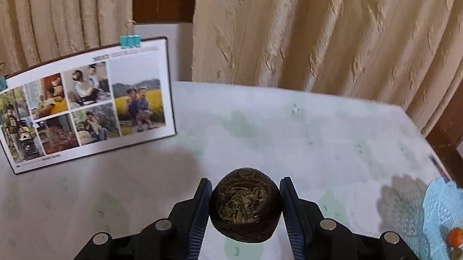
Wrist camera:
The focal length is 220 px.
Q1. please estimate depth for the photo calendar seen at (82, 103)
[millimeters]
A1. 223mm

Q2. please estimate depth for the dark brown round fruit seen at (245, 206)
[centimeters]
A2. 10.3cm

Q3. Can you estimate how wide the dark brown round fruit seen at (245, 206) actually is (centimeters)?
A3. 3.8cm

